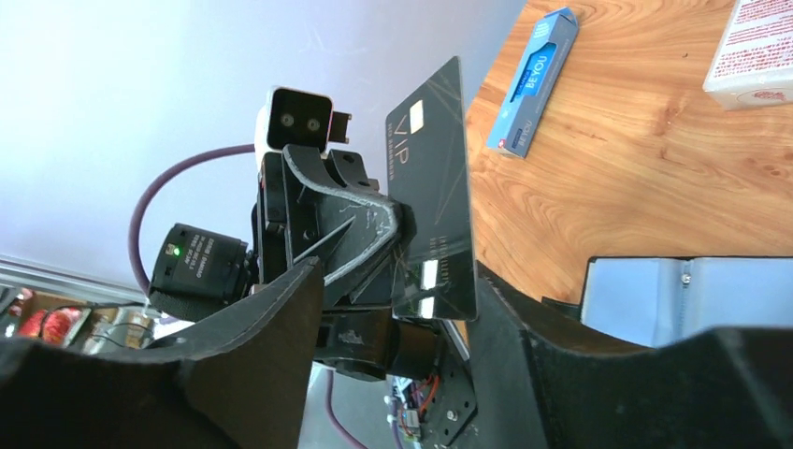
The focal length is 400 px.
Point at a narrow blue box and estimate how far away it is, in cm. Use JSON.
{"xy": [555, 33], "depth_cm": 43.8}
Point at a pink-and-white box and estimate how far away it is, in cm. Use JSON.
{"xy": [750, 75], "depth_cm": 24.7}
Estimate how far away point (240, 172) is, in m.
0.622
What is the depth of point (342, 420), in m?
0.632
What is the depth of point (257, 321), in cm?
8.8
